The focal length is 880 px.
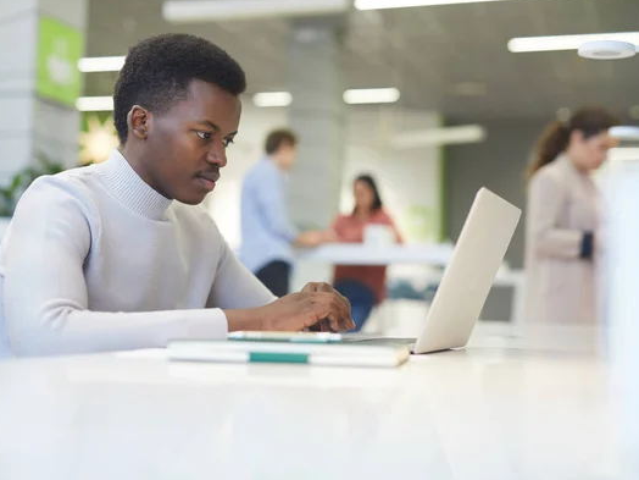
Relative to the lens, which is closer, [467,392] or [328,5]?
[467,392]

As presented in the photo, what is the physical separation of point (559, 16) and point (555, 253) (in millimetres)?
4972

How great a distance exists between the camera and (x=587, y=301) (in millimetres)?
2877

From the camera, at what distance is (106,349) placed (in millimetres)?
1033

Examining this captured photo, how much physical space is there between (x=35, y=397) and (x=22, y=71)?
4458 mm

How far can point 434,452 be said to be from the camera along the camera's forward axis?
407mm

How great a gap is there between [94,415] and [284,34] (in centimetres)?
785

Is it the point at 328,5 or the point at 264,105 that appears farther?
the point at 264,105

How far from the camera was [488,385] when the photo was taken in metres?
0.71

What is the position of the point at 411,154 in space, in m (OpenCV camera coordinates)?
(1.24, -1.15, 11.87)

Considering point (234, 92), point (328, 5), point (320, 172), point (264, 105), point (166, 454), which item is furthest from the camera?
point (264, 105)

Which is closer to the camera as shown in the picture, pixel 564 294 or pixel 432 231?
pixel 564 294

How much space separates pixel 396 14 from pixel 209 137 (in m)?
6.41

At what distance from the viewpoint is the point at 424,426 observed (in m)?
0.48

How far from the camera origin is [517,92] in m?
10.4

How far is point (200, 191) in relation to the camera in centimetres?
133

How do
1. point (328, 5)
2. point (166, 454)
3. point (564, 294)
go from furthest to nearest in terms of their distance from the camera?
point (328, 5)
point (564, 294)
point (166, 454)

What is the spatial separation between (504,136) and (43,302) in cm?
1137

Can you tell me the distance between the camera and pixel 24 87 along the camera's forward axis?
466 cm

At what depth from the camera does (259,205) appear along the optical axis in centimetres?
480

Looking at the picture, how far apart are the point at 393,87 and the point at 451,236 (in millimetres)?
2693

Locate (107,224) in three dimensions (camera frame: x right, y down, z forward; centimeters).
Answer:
(-29, -2, 123)

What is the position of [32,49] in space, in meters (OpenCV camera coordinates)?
(-1.51, -1.00, 4.63)
